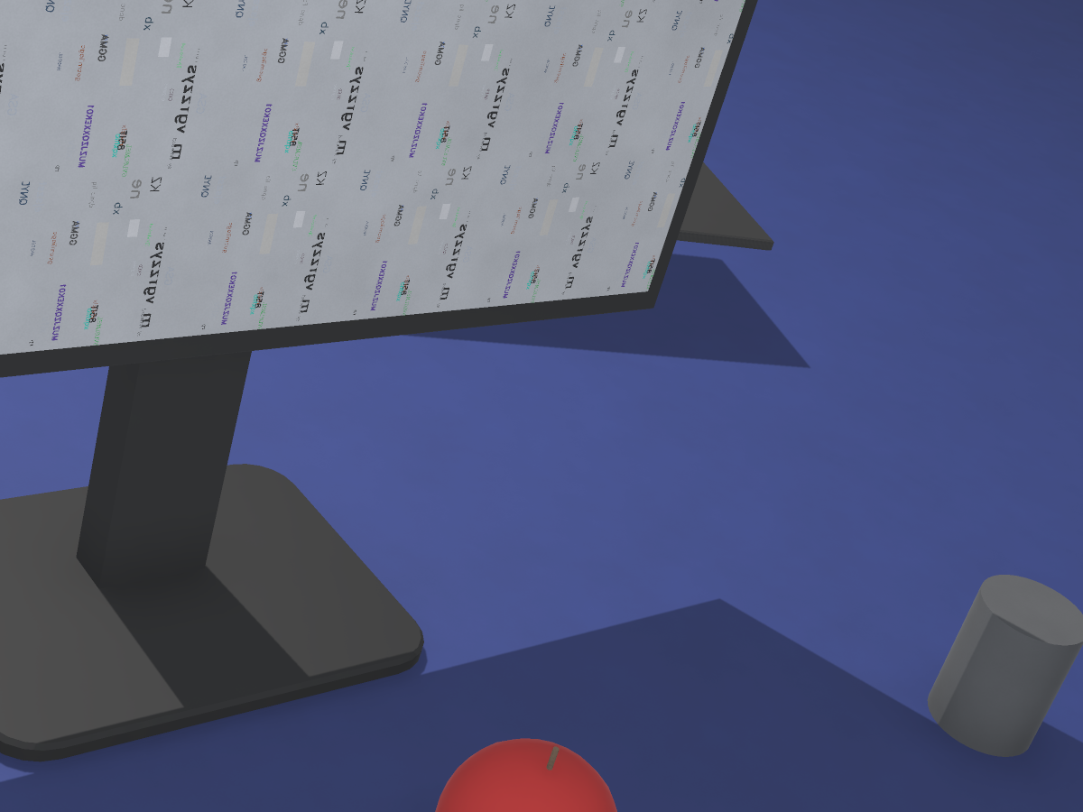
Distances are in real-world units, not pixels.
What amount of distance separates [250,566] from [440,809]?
20.5 centimetres

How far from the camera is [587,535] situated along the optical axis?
987 mm

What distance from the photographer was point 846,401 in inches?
48.23

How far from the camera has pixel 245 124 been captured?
28.01 inches

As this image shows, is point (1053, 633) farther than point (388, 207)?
Yes

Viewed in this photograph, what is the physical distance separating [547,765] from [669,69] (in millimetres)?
338

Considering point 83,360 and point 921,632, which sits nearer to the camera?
point 83,360

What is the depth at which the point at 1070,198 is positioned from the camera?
1761mm

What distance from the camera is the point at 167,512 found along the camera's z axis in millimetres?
816

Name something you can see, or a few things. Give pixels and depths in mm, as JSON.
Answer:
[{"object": "cylinder", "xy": [1006, 665], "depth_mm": 887}]

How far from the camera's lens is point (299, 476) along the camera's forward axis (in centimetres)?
96.0

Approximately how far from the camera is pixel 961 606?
3.380 feet

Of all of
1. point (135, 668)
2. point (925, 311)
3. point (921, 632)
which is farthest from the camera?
point (925, 311)

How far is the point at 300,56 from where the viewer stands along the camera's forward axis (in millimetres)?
709

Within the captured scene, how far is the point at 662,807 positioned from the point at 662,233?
0.288m

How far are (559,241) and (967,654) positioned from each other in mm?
297

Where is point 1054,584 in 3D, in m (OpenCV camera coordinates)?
(0.314, 0.109, 1.083)

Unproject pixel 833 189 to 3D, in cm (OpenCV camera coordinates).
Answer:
(26.4, -19.6, 159.6)
